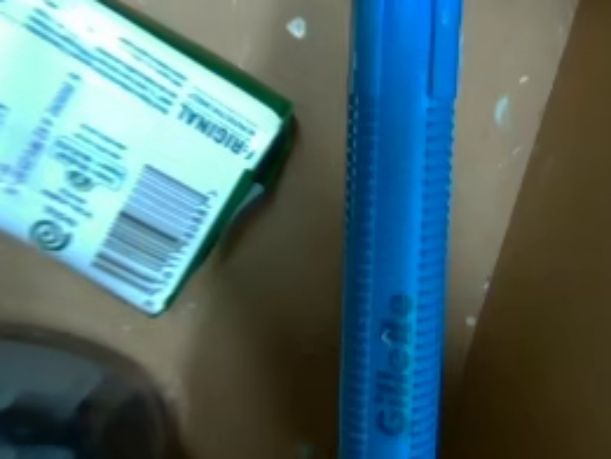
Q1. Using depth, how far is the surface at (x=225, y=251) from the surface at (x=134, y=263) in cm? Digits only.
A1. 3.2

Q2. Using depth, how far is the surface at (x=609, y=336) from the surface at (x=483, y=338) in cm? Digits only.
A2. 6.4

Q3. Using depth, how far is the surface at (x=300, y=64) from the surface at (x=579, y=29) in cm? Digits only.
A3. 6.8

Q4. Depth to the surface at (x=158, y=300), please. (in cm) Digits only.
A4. 16.6

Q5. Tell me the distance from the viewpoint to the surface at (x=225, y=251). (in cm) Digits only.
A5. 19.0

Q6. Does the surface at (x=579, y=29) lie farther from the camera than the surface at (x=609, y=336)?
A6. yes

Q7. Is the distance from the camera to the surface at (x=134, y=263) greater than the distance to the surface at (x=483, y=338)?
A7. no

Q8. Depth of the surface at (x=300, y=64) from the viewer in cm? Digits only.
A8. 18.4

